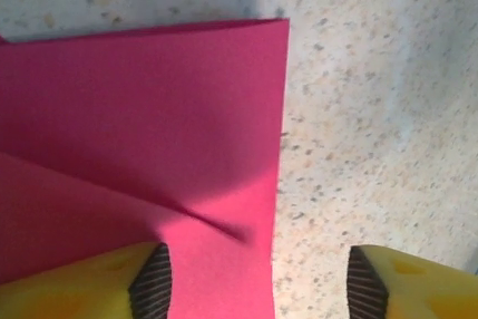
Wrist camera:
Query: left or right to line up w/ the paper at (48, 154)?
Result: left
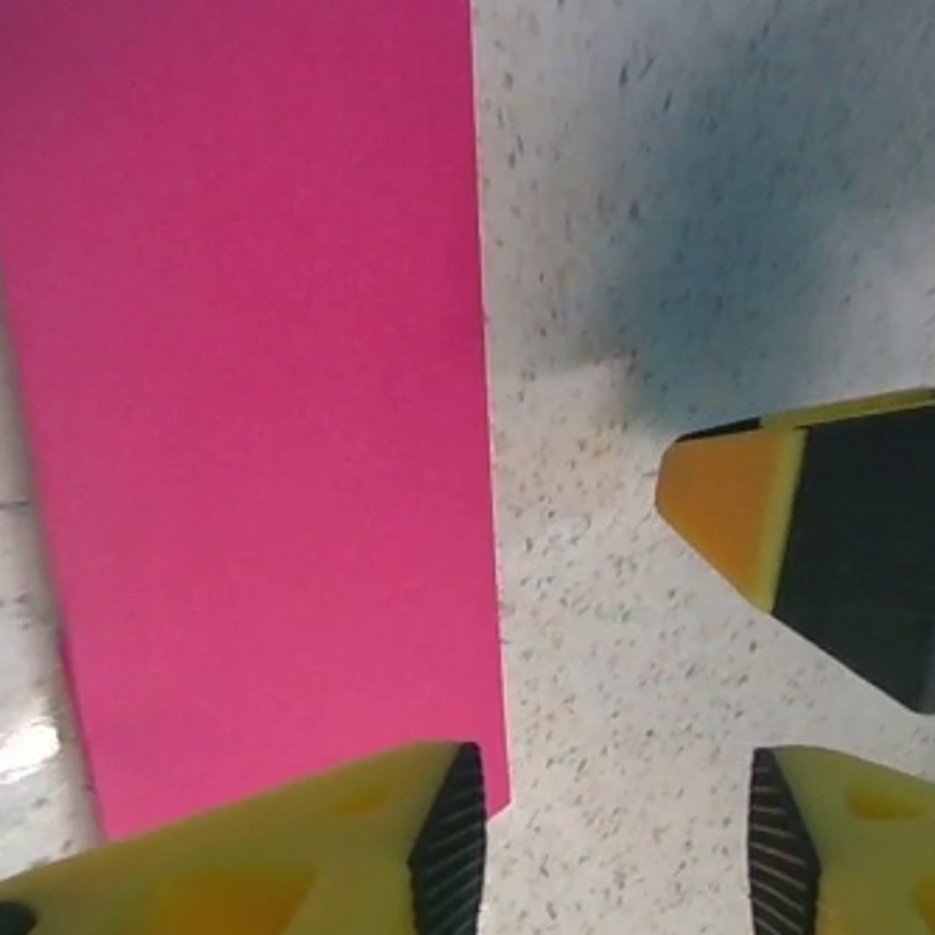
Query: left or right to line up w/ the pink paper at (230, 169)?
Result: left
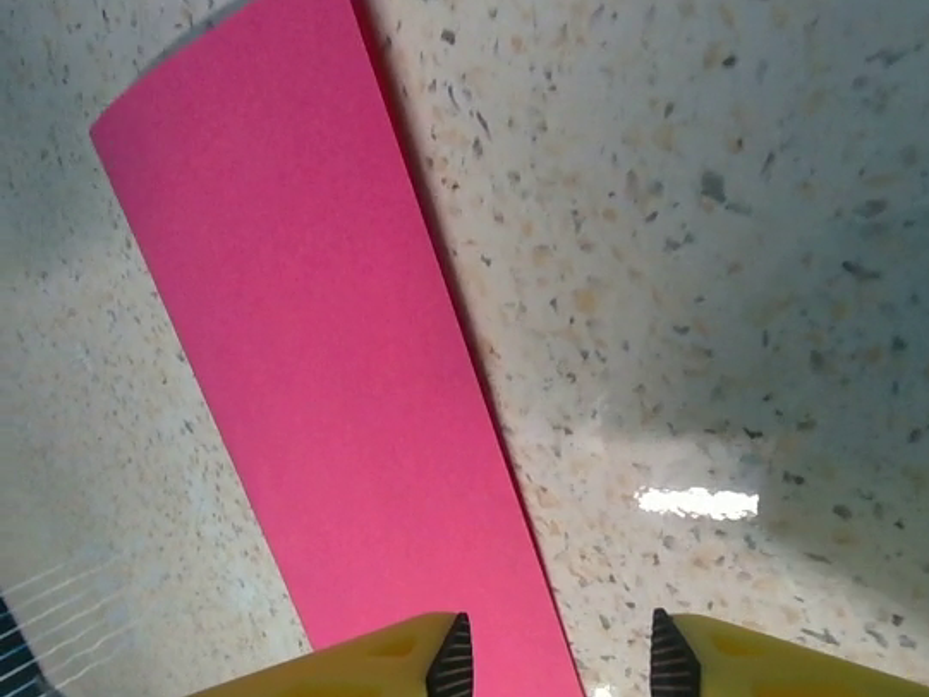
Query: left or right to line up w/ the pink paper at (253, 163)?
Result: left
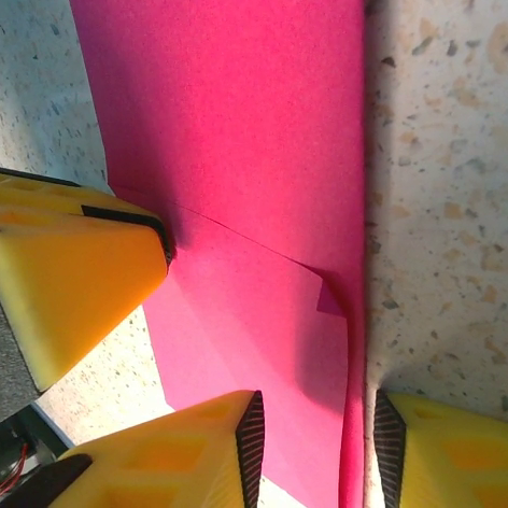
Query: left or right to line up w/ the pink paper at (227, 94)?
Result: left
